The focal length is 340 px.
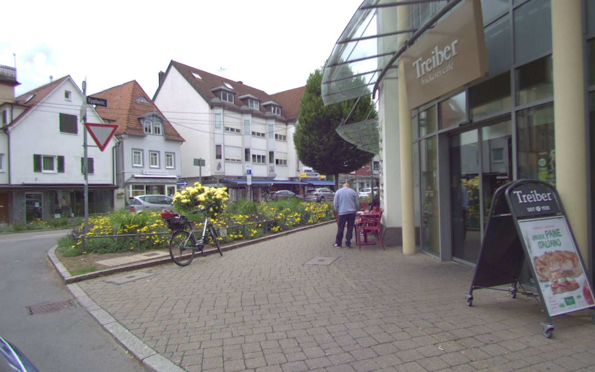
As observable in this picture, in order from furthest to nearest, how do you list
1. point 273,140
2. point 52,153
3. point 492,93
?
point 273,140 > point 52,153 > point 492,93

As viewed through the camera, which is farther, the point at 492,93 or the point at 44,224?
the point at 44,224

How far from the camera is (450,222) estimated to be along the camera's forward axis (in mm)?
6306

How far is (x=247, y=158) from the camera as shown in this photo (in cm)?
3841

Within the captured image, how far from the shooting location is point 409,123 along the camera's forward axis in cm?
708

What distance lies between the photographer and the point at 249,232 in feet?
33.9

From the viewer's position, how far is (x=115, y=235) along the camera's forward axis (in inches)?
336

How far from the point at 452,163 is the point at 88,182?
26255mm

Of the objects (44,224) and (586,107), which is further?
(44,224)

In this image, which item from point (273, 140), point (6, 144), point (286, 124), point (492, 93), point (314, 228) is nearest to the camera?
point (492, 93)

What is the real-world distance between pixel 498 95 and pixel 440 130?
105 centimetres

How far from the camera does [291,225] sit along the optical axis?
487 inches

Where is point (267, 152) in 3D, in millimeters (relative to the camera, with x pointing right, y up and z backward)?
(-3519, 3781, -40543)

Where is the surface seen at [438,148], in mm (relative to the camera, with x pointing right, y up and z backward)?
(2867, 732, -7065)

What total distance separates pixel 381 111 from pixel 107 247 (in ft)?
24.5

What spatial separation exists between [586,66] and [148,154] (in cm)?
3017

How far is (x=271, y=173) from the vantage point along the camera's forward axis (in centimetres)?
4059

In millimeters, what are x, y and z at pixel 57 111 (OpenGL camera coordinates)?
(-16667, 5050, -23642)

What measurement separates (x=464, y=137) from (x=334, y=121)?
12241mm

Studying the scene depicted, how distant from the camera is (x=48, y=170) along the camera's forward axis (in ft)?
76.7

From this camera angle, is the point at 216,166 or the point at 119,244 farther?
the point at 216,166

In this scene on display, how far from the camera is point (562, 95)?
398cm

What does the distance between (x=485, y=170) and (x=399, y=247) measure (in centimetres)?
310
